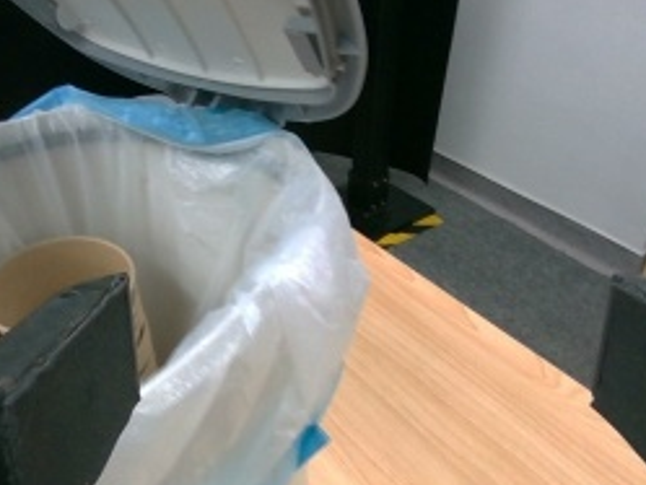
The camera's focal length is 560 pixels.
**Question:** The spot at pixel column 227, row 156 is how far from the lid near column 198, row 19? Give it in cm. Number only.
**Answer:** 6.4

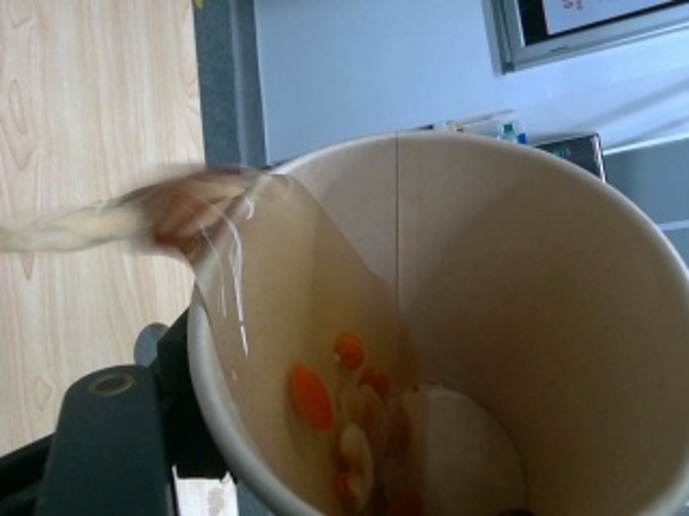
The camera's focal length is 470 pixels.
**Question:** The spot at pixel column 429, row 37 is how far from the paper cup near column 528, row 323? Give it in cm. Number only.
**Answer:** 153.5

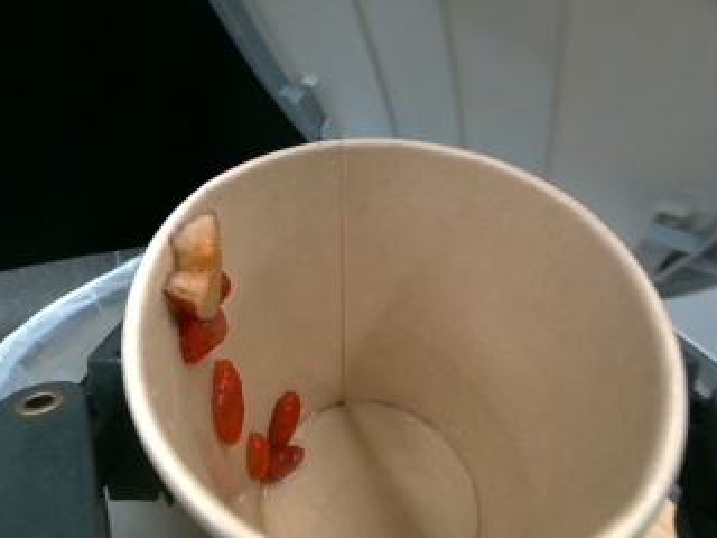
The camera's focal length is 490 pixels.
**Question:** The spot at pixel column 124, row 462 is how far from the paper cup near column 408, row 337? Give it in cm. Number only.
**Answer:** 9.3

